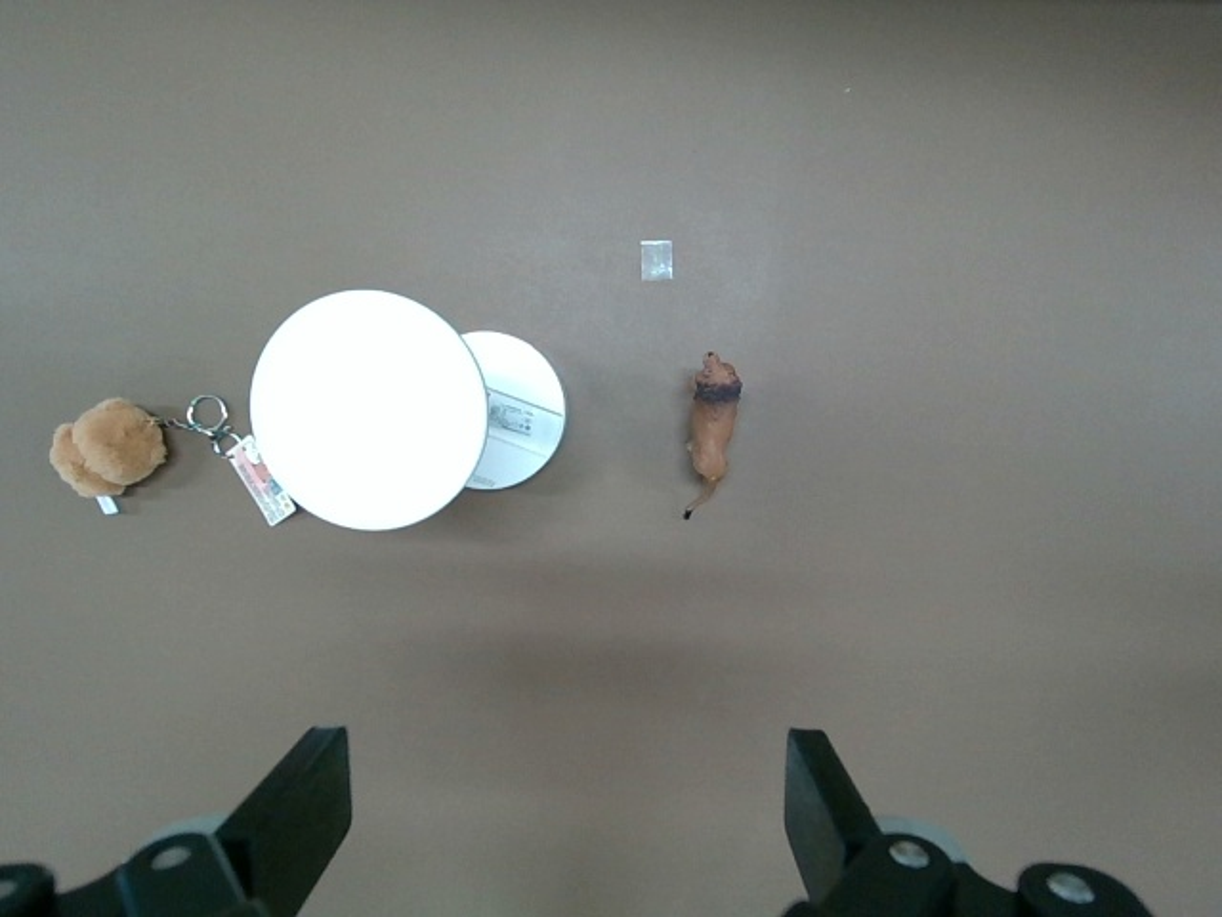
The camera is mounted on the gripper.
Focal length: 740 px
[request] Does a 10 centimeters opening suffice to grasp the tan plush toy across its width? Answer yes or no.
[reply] yes
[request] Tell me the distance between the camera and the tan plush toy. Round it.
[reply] 54 centimeters
